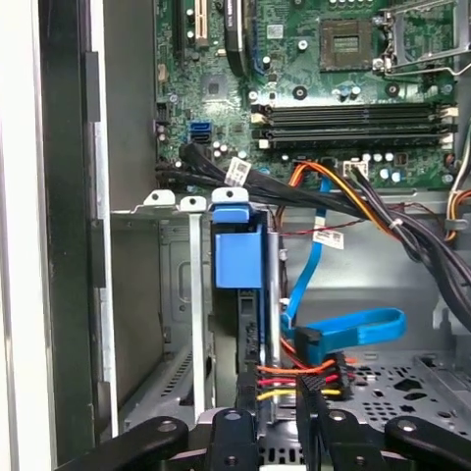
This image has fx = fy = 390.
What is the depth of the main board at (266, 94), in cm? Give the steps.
True span: about 24.5 cm
Edge pixels: (157, 94), (454, 94)
Apparent span = 454 - 157 = 297 px
Distance from the camera = focal length * true span / apparent span = 390 * 24.5 / 297 = 32.2 cm
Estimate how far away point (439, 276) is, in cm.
23.5
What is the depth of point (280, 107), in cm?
31.6
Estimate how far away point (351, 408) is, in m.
0.260
